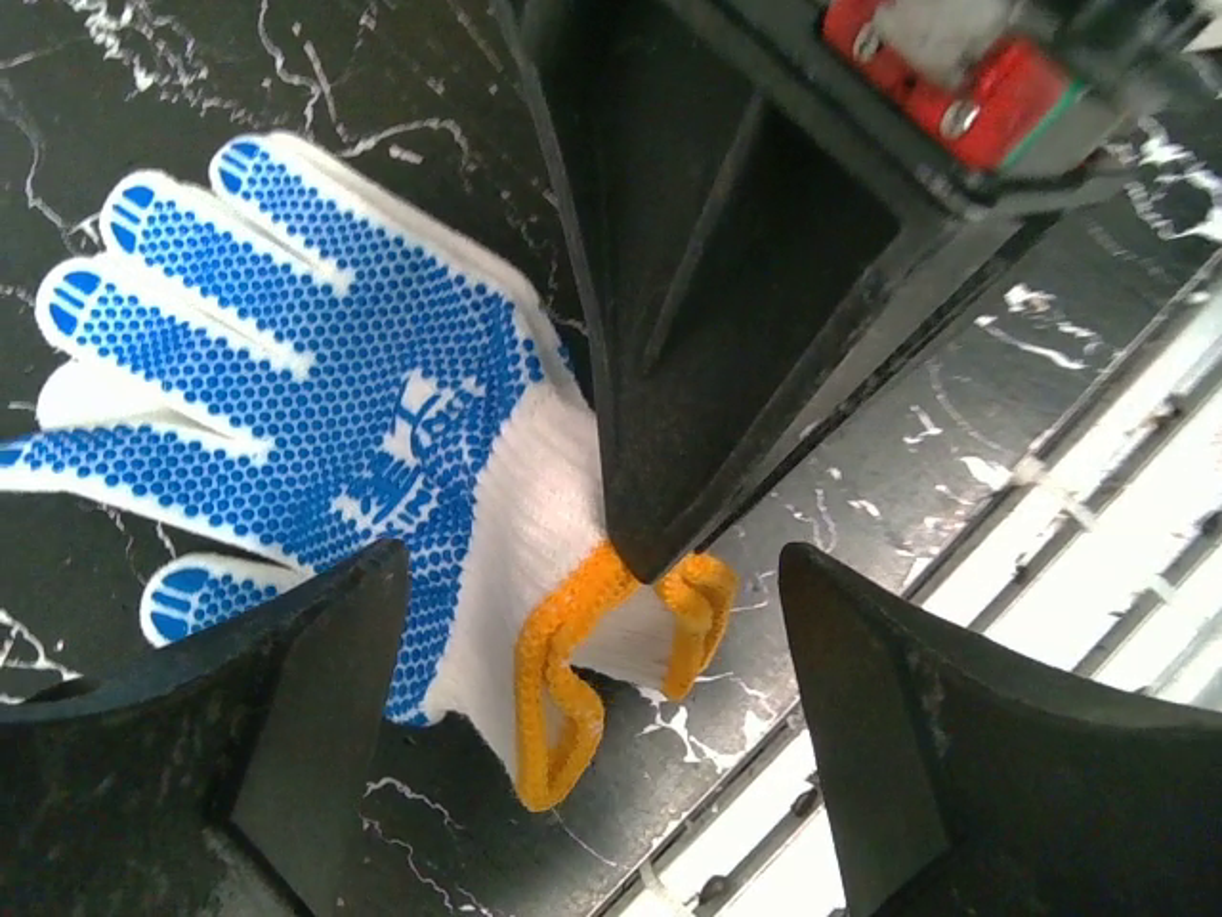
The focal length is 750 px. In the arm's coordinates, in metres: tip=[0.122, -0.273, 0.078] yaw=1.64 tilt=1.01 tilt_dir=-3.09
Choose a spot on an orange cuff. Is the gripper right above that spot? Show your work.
Orange cuff: pixel (697, 591)
Spot straight below the gripper: (592, 559)
Error right in the picture ≈ 0.019 m
Error up in the picture ≈ -0.006 m
Picture right, in the arm's axes = (cos(yaw), sin(yaw)) = (cos(1.64), sin(1.64)) = (-0.069, 0.998)
Picture up, in the arm's axes = (-sin(yaw), cos(yaw)) = (-0.998, -0.069)
Move = error right · picture right + error up · picture up = 0.019 · (-0.069, 0.998) + (-0.006) · (-0.998, -0.069) = (0.005, 0.019) m
Goal = tip + move = (0.122, -0.273) + (0.005, 0.019) = (0.127, -0.254) m
Length of the move = √(0.005² + 0.019²) = 0.01965 m
Lined up (within 0.02 m)? 0.01965 < 0.02, so yes
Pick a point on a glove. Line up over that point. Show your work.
Glove: pixel (308, 377)
Spot straight below the gripper: (592, 559)
Error right in the picture ≈ -0.085 m
Error up in the picture ≈ 0.055 m
Picture right, in the arm's axes = (cos(yaw), sin(yaw)) = (cos(1.64), sin(1.64)) = (-0.069, 0.998)
Picture up, in the arm's axes = (-sin(yaw), cos(yaw)) = (-0.998, -0.069)
Move = error right · picture right + error up · picture up = -0.085 · (-0.069, 0.998) + 0.055 · (-0.998, -0.069) = (-0.049, -0.089) m
Goal = tip + move = (0.122, -0.273) + (-0.049, -0.089) = (0.073, -0.362) m
Length of the move = √((-0.049)² + (-0.089)²) = 0.102 m
Lined up before moving (within 0.02 m)? 0.102 ≥ 0.02, so no
